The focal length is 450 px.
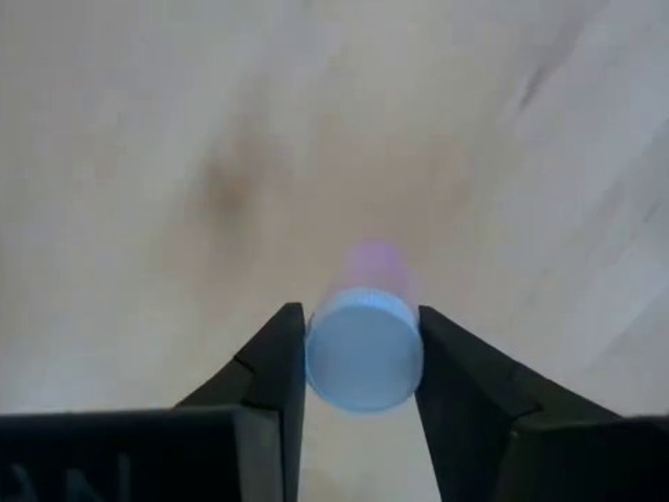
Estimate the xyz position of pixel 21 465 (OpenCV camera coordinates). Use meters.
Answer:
(-0.025, 0.017, 0.035)

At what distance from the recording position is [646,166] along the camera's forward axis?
17.6 cm

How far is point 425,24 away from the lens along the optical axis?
0.165m

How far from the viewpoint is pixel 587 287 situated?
0.189 metres

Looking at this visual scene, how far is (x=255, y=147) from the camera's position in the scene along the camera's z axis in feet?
0.579

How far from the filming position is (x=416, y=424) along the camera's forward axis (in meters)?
0.206

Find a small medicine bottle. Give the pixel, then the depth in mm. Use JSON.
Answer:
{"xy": [363, 347], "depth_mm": 89}

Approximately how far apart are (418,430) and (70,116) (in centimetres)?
19.9

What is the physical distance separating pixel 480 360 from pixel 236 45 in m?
0.145

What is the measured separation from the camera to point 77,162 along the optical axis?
0.179 metres

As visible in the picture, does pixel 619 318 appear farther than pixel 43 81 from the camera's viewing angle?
Yes

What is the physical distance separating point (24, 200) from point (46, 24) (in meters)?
0.070

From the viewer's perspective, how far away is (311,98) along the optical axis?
0.172 m

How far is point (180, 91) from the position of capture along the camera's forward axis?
17.2 centimetres

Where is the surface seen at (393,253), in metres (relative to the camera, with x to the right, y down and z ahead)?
(0.024, 0.001, 0.186)

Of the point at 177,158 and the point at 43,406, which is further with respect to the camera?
the point at 43,406

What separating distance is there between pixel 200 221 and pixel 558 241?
0.146 meters

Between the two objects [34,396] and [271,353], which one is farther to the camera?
[34,396]
